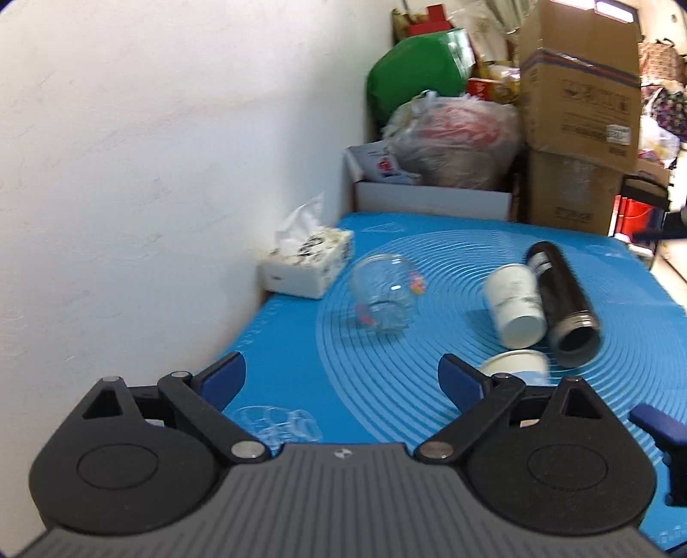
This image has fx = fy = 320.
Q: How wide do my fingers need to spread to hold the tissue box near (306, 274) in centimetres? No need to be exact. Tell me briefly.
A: Width-wise, the tissue box near (306, 274) comes in at 7cm.
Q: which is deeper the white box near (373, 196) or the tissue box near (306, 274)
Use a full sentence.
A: Between the white box near (373, 196) and the tissue box near (306, 274), the one lying at greater depth is the white box.
